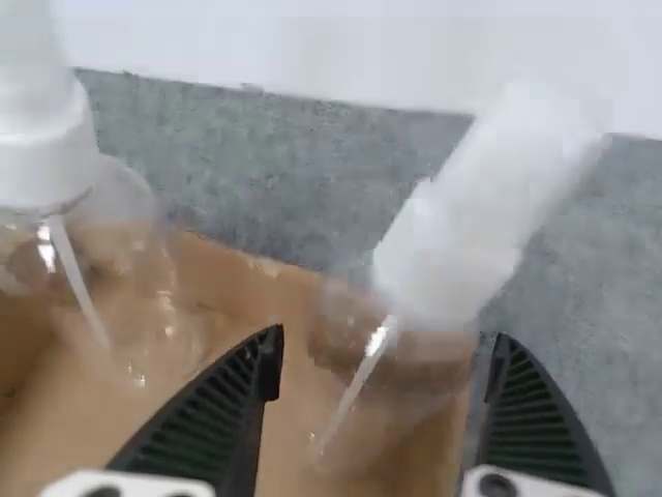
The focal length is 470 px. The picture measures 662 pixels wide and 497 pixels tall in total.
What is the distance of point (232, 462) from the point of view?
8.7cm

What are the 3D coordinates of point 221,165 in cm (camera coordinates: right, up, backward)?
(-9.4, 6.7, -37.0)

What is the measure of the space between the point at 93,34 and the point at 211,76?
0.09 metres

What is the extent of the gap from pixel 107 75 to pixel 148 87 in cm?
3.7

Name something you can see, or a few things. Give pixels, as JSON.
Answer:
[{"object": "capped bottle", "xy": [445, 281]}]

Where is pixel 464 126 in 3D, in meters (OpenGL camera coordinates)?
(0.115, 0.113, -0.431)

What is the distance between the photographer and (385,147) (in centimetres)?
40.5

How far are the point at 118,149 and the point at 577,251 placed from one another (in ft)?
1.19

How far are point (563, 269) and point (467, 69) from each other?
0.581ft

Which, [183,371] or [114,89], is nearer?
[183,371]

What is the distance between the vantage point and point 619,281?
34.3 centimetres

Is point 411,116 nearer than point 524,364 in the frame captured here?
No

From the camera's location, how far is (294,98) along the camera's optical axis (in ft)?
1.34

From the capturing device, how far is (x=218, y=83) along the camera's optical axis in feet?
1.31

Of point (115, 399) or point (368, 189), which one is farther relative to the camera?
point (368, 189)

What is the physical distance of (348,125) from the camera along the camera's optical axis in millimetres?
412

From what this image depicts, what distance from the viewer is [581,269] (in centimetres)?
34.6

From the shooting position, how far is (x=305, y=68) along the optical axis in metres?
0.39
